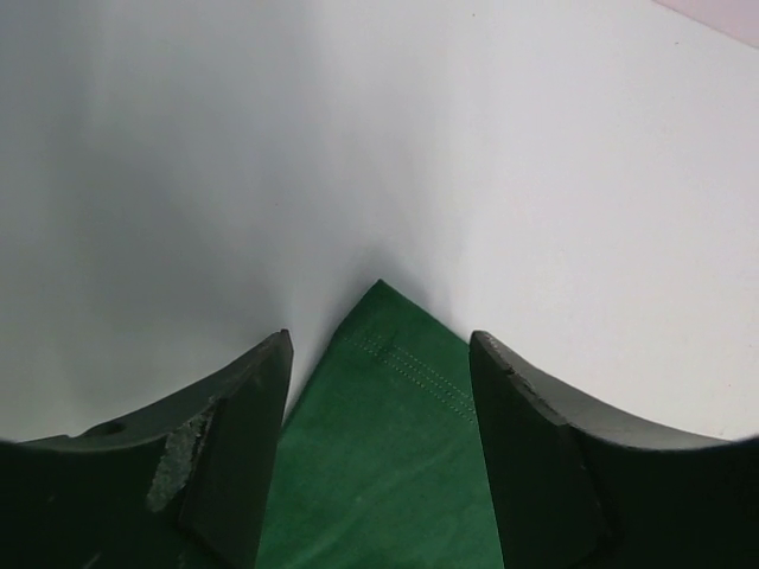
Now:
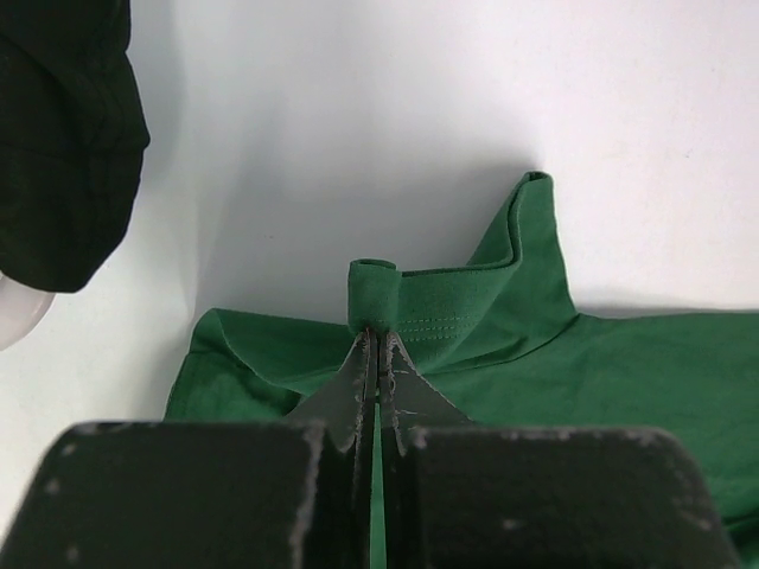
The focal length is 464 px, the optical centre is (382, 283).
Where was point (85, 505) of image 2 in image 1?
on the gripper
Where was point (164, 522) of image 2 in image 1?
on the gripper
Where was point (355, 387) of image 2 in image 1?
on the gripper
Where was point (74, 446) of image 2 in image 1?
on the gripper
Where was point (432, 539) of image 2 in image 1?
on the gripper
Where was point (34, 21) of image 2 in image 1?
out of view
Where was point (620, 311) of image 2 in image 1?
out of view
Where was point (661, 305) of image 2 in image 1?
out of view
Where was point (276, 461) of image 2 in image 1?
on the gripper
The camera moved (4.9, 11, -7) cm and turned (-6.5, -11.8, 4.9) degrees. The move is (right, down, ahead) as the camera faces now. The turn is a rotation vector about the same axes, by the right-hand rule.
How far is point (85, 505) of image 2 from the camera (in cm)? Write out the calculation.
In image 1: it moves with the camera, so can't triangulate
Estimated depth ≈ 3.1 cm
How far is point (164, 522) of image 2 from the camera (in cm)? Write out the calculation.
In image 1: it moves with the camera, so can't triangulate
Estimated depth ≈ 3.0 cm
